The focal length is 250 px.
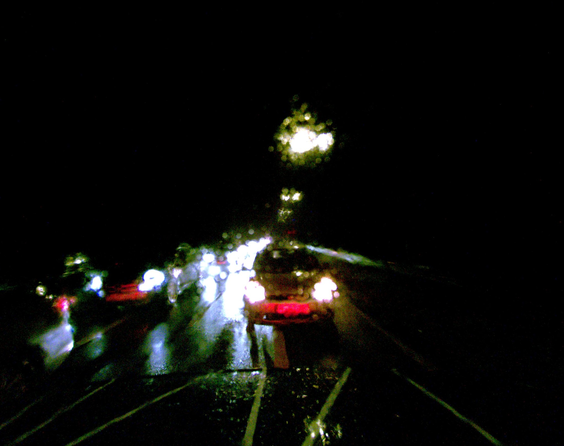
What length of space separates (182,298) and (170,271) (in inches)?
52.0

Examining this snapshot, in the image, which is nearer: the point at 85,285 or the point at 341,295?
the point at 85,285

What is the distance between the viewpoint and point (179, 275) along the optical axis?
675cm

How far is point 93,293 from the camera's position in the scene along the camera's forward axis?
18.0 ft

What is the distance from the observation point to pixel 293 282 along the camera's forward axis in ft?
14.7

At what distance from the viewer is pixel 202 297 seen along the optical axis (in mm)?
7410

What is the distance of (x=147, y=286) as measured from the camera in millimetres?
5550

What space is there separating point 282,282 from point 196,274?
16.9 feet

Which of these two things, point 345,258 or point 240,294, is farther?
point 345,258

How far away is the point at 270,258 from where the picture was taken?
18.5 ft

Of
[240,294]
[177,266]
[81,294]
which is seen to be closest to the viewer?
[81,294]

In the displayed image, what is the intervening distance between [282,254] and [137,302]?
3.44 m

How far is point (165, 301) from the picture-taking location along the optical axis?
573 cm

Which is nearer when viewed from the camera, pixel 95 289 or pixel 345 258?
pixel 95 289

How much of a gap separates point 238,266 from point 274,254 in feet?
28.8

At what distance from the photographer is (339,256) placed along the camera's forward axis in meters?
12.8

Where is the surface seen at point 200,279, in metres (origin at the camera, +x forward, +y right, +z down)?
(8.77, -2.96, 2.01)

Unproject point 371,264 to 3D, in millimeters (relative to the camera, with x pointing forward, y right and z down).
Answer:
(8771, 3065, 1423)

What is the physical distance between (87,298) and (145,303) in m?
1.16

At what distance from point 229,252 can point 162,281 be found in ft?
25.0

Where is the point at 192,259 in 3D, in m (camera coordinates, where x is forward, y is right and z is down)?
(8.55, -3.12, 1.29)

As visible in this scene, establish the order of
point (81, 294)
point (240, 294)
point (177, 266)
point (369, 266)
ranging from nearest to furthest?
point (81, 294), point (177, 266), point (240, 294), point (369, 266)

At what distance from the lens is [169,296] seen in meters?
6.09
